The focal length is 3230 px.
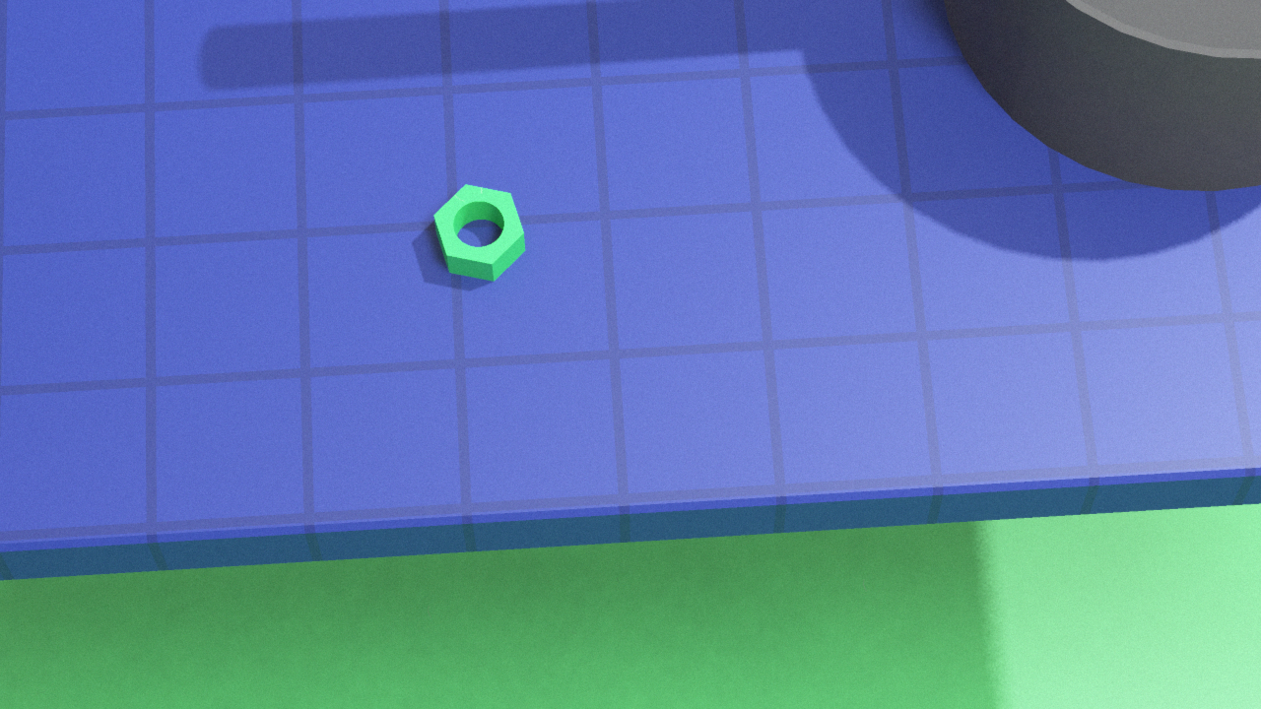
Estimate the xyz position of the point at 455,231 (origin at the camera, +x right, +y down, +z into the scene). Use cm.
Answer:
(-5.6, -4.0, 104.4)

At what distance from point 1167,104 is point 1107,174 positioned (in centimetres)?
6.0

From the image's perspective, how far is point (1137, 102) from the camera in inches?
39.50

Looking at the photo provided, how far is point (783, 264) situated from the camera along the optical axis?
1.043m

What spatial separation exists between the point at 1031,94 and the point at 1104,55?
55 millimetres

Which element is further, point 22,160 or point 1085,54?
point 22,160

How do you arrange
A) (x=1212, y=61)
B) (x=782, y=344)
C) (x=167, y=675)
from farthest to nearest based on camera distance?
1. (x=167, y=675)
2. (x=782, y=344)
3. (x=1212, y=61)

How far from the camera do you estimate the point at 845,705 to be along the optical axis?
1.717 m

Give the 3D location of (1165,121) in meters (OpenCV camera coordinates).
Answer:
(0.167, -0.073, 1.009)

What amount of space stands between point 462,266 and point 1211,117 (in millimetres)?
240

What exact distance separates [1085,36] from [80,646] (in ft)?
2.961

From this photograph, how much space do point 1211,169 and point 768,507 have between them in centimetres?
18.0

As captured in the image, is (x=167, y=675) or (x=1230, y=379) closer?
(x=1230, y=379)

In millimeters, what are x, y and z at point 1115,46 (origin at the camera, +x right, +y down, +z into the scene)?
(147, -93, 977)

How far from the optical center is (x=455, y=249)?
1.031 metres

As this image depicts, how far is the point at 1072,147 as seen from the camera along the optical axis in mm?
1049

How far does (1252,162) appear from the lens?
103.5 centimetres

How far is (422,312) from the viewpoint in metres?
1.037

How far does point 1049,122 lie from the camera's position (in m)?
1.044

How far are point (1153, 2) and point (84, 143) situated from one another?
35.7 cm

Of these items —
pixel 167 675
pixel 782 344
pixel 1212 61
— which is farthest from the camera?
pixel 167 675

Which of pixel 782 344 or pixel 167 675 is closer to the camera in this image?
pixel 782 344

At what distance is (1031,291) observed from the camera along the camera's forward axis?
3.407 feet
